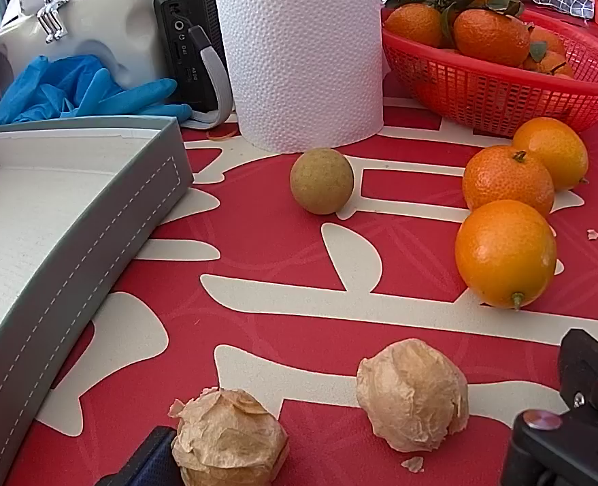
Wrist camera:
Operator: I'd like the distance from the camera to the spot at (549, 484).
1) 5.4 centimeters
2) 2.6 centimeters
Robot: 1) 5.4 centimeters
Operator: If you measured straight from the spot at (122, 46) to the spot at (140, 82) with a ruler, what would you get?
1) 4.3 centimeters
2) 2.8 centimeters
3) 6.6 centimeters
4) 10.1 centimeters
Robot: 2) 2.8 centimeters
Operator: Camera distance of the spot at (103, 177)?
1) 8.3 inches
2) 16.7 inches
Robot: 1) 8.3 inches
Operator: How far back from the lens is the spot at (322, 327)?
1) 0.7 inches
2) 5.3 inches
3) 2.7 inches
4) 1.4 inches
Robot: 2) 5.3 inches
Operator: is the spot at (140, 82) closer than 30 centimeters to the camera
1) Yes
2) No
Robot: 1) Yes
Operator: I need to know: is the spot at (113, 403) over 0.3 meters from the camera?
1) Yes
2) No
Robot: 2) No
